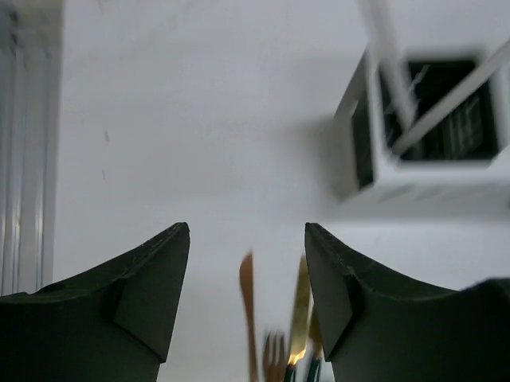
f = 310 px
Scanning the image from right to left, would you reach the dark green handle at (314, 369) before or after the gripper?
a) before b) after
a

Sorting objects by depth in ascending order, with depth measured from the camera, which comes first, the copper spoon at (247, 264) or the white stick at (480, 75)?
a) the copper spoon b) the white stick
b

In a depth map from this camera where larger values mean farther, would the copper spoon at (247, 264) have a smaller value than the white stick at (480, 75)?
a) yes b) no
b

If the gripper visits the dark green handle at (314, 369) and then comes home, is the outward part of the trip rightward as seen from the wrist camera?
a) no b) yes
b

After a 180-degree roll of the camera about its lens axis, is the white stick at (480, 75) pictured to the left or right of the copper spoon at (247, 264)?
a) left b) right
a

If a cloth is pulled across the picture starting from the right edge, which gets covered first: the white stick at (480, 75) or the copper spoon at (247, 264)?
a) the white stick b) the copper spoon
a

